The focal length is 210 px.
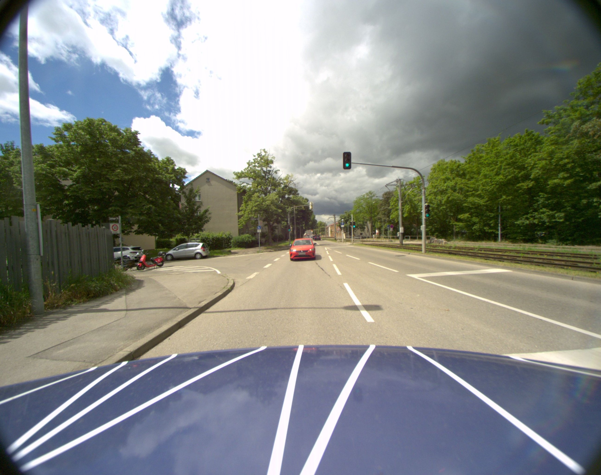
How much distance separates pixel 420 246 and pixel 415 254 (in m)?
10.3

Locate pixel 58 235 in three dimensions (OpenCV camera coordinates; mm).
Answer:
(-5655, -99, 4908)

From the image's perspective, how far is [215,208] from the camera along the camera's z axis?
3306cm

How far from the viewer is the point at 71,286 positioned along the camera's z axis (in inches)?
194

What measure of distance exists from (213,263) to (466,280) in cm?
1553

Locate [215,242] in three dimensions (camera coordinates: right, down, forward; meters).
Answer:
(-11.31, 0.28, 27.79)

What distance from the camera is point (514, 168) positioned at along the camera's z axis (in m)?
24.2

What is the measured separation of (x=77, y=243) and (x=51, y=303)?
5.34 ft

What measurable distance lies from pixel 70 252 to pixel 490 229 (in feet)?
115

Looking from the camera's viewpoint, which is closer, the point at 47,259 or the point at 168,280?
the point at 47,259

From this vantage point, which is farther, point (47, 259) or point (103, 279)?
point (103, 279)

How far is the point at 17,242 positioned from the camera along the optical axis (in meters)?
4.03

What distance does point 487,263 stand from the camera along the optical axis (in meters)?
10.6

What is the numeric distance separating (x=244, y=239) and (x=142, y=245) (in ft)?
59.0

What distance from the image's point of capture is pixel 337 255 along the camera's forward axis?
17.6m

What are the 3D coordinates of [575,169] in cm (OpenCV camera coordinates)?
(2096, -538, 1615)

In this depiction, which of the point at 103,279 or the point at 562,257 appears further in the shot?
the point at 562,257

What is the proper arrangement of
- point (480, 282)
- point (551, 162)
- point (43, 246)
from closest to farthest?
point (43, 246)
point (480, 282)
point (551, 162)

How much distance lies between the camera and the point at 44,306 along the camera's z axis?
14.6 ft

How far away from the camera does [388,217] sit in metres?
50.7

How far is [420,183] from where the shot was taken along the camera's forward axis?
129 ft

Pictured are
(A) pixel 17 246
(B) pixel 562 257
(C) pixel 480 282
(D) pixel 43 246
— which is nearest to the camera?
(A) pixel 17 246

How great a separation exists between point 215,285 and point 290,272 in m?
3.78
